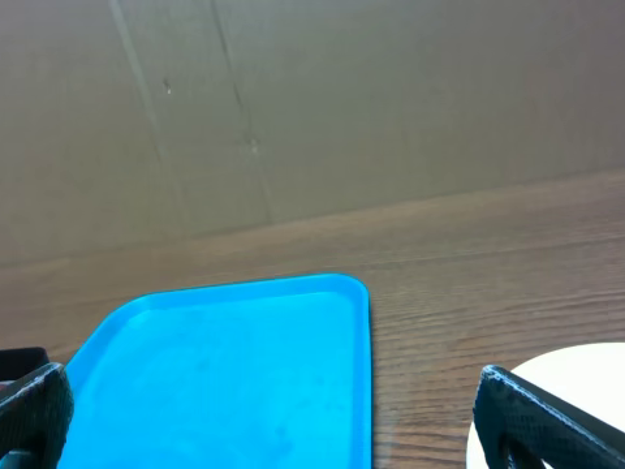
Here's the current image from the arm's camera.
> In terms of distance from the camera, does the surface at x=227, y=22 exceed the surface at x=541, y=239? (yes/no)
yes
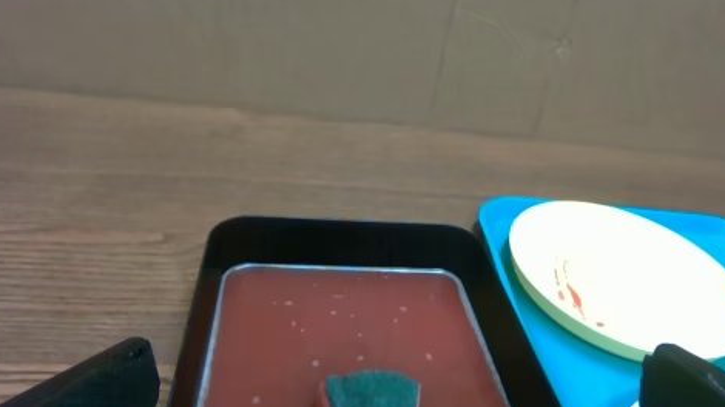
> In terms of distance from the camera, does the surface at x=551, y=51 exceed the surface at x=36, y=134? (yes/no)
yes
